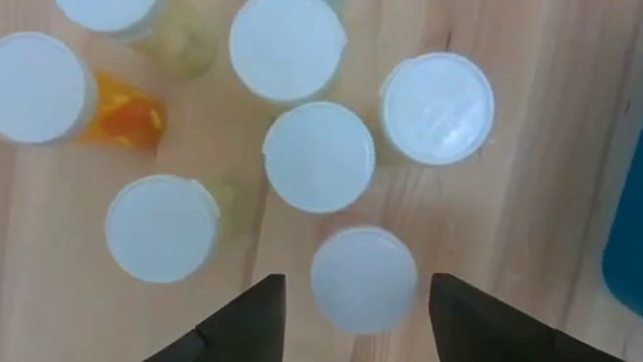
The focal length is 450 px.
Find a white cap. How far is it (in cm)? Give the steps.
Pixel: (438, 96)
Endpoints: (381, 108), (494, 108)
Size in the image = 494 - 381 = 113 px
Actual size ≈ 2.7 cm
Distance from the camera = focal length · actual size / size in the image = 450 · 2.7 / 113 = 10.8 cm
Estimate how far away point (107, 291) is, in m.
0.17
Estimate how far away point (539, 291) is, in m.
0.17
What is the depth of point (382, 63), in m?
0.16
